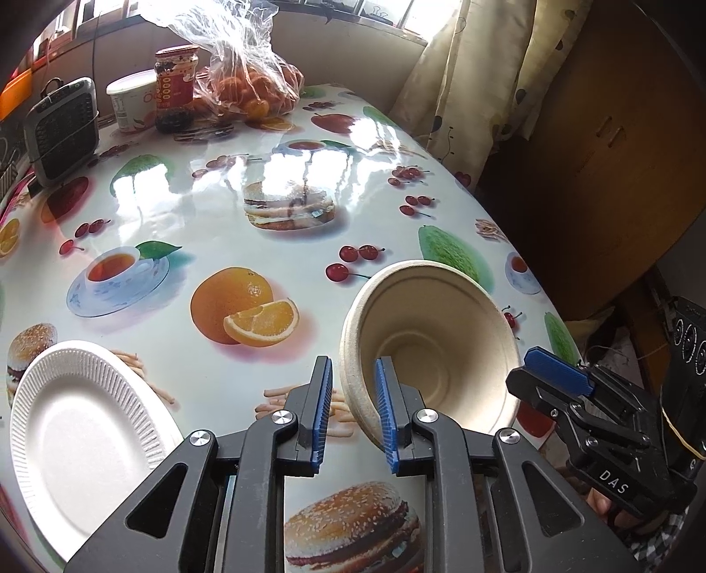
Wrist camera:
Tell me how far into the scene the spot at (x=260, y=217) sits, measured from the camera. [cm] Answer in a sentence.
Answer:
The depth is 24.1cm.
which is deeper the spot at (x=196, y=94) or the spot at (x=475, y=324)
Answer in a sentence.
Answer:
The more distant is the spot at (x=196, y=94).
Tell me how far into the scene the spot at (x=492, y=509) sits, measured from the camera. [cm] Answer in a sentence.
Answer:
The camera is 4.8cm from the spot at (x=492, y=509).
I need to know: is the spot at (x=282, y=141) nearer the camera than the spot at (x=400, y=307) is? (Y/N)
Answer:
N
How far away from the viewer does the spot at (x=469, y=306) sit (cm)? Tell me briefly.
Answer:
18.3cm, roughly.
